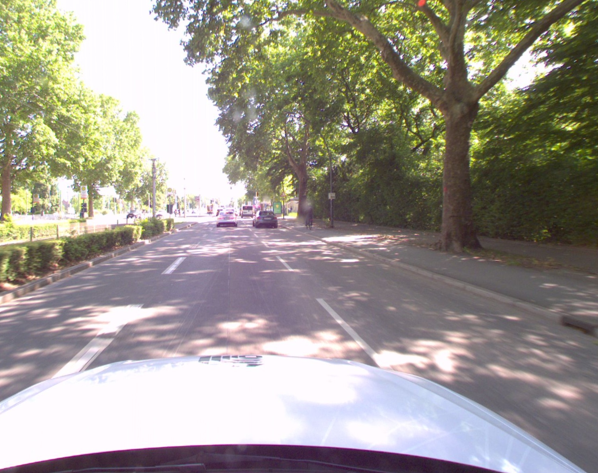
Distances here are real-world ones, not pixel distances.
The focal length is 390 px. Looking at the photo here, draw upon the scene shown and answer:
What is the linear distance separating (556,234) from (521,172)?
3142 mm

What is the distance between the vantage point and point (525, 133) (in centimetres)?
1349

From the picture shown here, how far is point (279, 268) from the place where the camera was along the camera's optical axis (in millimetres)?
10272

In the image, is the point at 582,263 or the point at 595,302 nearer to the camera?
the point at 595,302

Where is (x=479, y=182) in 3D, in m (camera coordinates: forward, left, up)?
(18.25, -7.37, 2.32)

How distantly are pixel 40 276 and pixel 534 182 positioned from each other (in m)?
15.5

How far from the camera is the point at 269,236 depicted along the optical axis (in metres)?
23.4

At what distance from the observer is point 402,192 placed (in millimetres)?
24562

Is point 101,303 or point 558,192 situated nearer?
point 101,303

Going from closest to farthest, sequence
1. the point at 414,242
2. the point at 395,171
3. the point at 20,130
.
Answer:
1. the point at 414,242
2. the point at 395,171
3. the point at 20,130

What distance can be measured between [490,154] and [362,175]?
1238cm

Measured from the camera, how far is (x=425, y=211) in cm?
2383

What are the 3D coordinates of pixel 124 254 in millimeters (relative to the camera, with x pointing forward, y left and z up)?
(13751, 6584, -700)

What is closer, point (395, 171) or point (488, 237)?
point (488, 237)

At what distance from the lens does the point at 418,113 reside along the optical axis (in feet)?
81.5

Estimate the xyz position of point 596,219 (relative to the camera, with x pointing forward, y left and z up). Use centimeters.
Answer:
(1321, -836, 56)

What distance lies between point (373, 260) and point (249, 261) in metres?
3.90

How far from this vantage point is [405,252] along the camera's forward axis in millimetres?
13418

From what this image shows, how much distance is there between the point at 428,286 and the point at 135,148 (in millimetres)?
68904

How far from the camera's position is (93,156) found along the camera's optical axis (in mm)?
37900

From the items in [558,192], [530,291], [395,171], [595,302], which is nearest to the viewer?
[595,302]

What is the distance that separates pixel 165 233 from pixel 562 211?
1996 centimetres

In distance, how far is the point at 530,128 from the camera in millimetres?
12989
